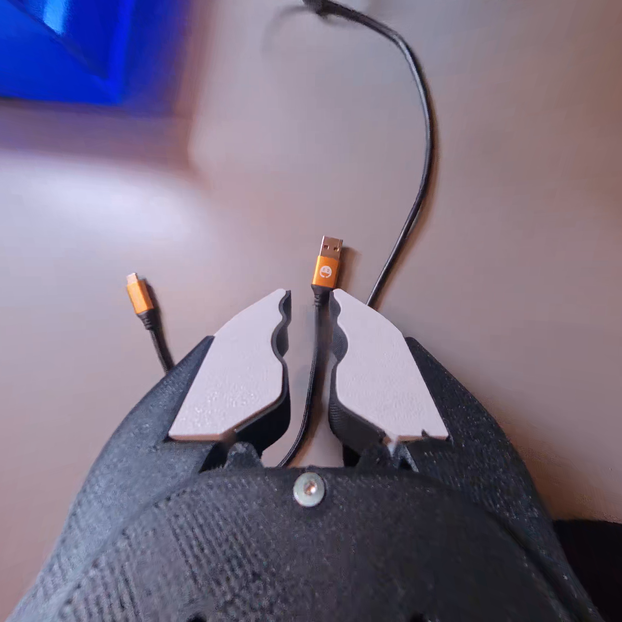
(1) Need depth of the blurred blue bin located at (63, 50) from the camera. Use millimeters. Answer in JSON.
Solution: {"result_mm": 140}
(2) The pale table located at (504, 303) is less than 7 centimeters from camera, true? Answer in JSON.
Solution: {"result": false}
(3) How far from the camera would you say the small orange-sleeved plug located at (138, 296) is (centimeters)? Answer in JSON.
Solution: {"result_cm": 17.0}
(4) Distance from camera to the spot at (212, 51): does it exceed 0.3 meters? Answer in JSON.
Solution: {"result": false}
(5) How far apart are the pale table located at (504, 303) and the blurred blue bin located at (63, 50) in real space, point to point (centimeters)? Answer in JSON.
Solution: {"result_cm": 27.8}
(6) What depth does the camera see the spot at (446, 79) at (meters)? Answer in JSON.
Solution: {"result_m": 0.158}
